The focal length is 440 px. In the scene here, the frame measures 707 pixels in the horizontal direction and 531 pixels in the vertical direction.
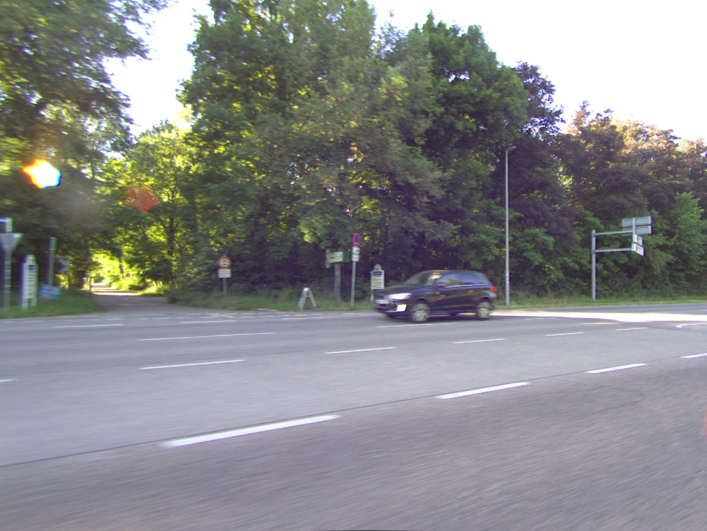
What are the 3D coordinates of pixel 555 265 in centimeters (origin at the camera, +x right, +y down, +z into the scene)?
(1363, 1, 2886)

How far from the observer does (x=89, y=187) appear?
2225 centimetres

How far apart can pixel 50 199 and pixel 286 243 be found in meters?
10.2

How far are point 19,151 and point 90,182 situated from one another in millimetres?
3211

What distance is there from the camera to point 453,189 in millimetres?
22303

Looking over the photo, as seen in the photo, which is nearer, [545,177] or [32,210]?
[32,210]

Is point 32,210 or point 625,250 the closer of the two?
point 32,210

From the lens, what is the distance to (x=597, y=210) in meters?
32.0

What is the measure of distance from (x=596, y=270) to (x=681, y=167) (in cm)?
1309

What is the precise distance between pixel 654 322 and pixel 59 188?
924 inches

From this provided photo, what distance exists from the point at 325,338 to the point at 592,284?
2743cm

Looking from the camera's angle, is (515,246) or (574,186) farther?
(574,186)

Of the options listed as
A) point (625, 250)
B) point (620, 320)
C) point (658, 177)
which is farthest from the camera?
point (658, 177)

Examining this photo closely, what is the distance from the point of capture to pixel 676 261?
114 ft

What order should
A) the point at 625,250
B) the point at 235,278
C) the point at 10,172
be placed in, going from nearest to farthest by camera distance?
the point at 10,172 < the point at 235,278 < the point at 625,250

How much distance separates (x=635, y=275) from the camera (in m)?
31.9

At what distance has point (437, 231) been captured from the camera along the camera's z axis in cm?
2156

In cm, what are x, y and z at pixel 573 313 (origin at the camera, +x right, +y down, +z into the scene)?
(815, 171, 1574)

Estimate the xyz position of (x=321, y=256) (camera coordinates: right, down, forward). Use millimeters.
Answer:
(-1794, -461, 24216)

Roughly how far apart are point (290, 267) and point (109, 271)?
6741cm

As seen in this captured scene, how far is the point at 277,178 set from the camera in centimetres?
1892

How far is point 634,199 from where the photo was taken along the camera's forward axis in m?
30.3

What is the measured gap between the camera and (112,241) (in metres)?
21.6
